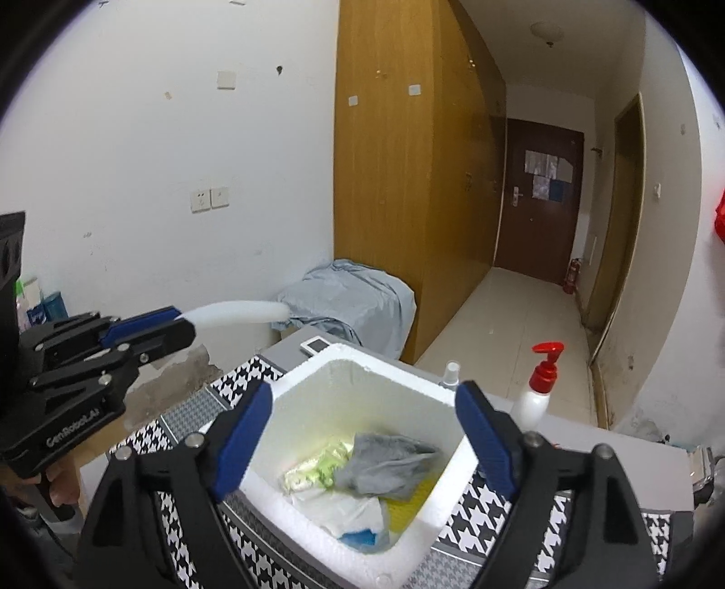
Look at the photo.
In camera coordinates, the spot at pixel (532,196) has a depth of 278.9 cm.
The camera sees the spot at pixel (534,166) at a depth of 260.9 cm.
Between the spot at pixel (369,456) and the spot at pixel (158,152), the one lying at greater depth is the spot at pixel (158,152).
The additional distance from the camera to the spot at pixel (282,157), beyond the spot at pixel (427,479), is 88.1 cm.
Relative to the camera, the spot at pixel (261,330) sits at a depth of 134.3 cm.
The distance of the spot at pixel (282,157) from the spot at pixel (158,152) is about 60.1 cm.
